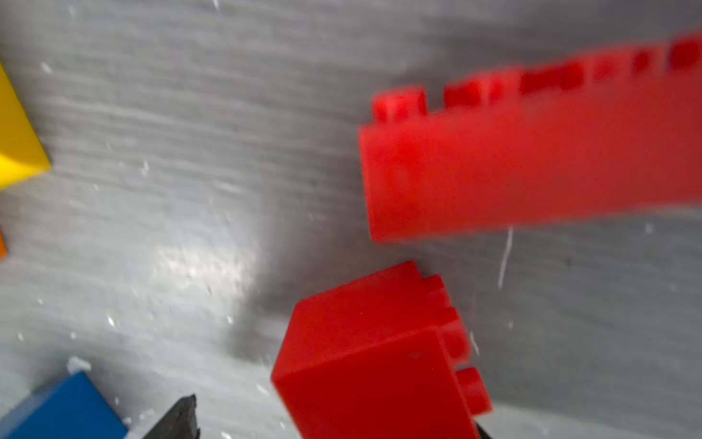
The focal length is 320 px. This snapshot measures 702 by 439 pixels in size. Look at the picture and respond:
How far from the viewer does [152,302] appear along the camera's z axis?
0.102 m

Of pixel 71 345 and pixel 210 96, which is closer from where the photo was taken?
pixel 210 96

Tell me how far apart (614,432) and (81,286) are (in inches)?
6.96

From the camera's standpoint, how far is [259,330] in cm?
10.2

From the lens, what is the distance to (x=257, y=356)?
4.13 inches

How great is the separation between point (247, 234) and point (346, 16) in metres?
0.060

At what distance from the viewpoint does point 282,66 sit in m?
0.081

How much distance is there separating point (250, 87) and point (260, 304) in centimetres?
6.0

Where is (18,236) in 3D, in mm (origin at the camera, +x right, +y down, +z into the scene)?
(-112, 5, 98)

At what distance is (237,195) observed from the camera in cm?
9.0

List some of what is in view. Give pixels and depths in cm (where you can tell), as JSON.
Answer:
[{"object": "red cube", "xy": [375, 376]}, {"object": "long red brick", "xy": [575, 152], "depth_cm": 5.6}]

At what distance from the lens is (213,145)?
87 mm

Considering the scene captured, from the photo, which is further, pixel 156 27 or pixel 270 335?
pixel 270 335

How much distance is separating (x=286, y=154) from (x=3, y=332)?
0.130 m

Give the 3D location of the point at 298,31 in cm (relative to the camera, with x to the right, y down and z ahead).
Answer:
(-1.3, -4.3, 7.9)

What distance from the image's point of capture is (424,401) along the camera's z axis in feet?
0.216

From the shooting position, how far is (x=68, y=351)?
11.0cm
